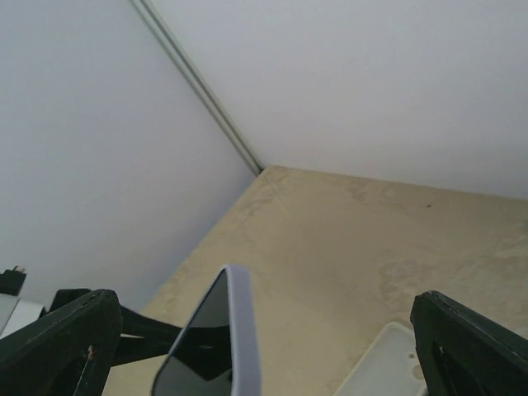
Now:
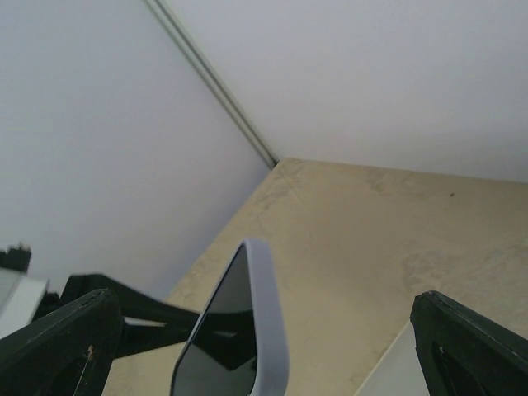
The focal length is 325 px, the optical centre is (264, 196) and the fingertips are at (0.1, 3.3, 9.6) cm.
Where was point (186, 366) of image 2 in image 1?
[166, 377]
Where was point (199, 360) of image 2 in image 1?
[178, 371]
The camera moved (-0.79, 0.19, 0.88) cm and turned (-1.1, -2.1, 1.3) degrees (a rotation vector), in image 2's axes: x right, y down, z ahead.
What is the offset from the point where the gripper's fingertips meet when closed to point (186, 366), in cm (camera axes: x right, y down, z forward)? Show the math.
Same point in image 1: (166, 377)
Lens distortion: small
Corrected for the turn = (166, 377) rotated by (1.1, 2.1, -1.3) degrees = (184, 369)
Parallax in y = 369 - 366 = 3 px, too small to triangulate
Depth ≈ 19.9 cm
Right of the camera ≈ -4.8 cm
Down from the camera ≈ 10.6 cm
Offset = (right, down, depth) - fingertips = (-4.8, 10.6, 19.9) - (0.1, 3.3, 9.6) = (-4.9, 7.3, 10.3) cm
Is that point where the fingertips would close? no
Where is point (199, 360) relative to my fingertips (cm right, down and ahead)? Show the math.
Same point in image 1: (178, 371)
Lens distortion: small
Corrected for the turn = (178, 371) rotated by (1.1, 2.1, -1.3) degrees = (195, 363)
Parallax in x = 195 - 199 = -4 px, too small to triangulate
Depth ≈ 17.6 cm
Right of the camera = (x - centre x) * depth / focal length = (199 - 264) * 17.6 / 325 = -3.5 cm
Down from the camera = (y - centre y) * depth / focal length = (360 - 196) * 17.6 / 325 = 8.9 cm
Offset = (right, down, depth) - fingertips = (-3.5, 8.9, 17.6) - (0.1, 3.3, 9.6) = (-3.6, 5.6, 8.0) cm
Is that point where the fingertips would close? no
